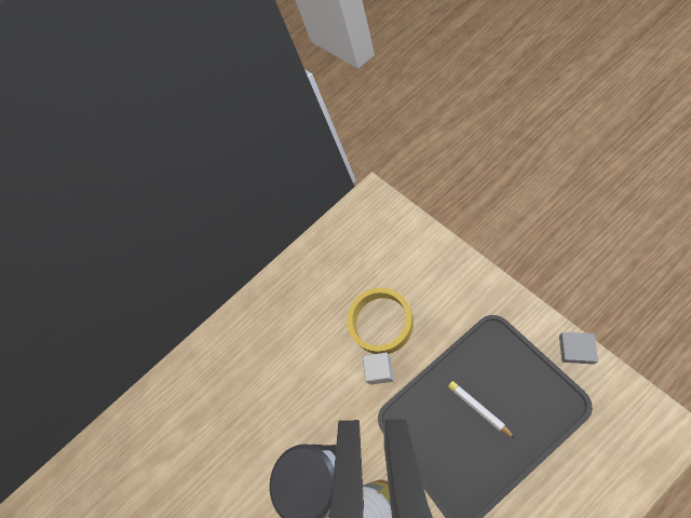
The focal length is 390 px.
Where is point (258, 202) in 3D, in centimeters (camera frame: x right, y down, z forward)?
(-16.4, -10.7, 73.0)

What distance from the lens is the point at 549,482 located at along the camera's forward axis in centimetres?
43.0

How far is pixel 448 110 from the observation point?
6.118 ft

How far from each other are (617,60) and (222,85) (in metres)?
1.929

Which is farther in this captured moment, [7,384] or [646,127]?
[646,127]

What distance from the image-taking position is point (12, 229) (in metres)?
0.488

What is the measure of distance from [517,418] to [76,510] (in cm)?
63.5

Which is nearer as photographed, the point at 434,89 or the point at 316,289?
the point at 316,289

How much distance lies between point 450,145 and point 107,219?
1.544 m

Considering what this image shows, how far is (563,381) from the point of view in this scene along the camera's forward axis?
0.465 meters

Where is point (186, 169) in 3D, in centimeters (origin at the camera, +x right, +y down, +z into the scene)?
(-24.4, -13.7, 59.2)

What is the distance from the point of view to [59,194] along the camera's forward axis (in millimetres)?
499

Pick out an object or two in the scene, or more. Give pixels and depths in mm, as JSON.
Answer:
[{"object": "tray", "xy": [469, 442], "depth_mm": 464}, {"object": "block", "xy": [378, 368], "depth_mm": 501}, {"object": "can", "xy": [303, 481], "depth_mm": 396}, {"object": "pencil", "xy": [479, 408], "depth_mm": 468}]

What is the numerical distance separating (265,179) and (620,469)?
0.648 metres

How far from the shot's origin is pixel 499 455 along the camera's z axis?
0.450 metres

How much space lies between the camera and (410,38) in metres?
2.157

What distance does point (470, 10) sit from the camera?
2123mm

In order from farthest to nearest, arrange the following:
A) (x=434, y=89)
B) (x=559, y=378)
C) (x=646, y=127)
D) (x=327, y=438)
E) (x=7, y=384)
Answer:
1. (x=434, y=89)
2. (x=646, y=127)
3. (x=7, y=384)
4. (x=327, y=438)
5. (x=559, y=378)
